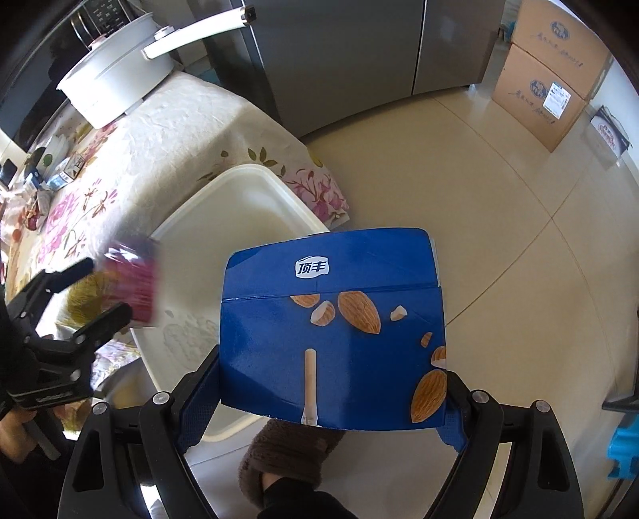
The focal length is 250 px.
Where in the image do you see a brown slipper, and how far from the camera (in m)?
(287, 451), 0.324 m

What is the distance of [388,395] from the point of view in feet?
0.24

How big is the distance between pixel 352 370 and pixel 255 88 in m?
0.57

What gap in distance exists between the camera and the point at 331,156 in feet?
1.75

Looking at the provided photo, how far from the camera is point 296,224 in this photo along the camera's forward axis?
250 millimetres

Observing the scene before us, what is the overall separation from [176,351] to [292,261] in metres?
0.24

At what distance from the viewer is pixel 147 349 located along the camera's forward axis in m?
0.20

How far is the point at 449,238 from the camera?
1.518ft

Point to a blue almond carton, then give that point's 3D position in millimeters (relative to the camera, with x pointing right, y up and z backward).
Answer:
(335, 319), at (5, -13, -84)

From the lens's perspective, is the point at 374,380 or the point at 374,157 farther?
the point at 374,157

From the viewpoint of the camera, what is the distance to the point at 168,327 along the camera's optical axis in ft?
0.87

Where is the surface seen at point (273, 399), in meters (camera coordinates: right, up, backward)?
(-0.018, -0.044, -0.083)

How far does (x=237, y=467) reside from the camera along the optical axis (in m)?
0.39

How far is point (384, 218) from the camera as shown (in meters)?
0.48

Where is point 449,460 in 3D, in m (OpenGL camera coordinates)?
(0.262, -0.367, -0.352)

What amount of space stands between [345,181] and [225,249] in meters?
0.32

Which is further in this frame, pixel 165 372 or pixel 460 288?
pixel 460 288

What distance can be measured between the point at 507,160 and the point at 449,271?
44.4cm

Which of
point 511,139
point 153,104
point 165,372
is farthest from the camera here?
point 511,139
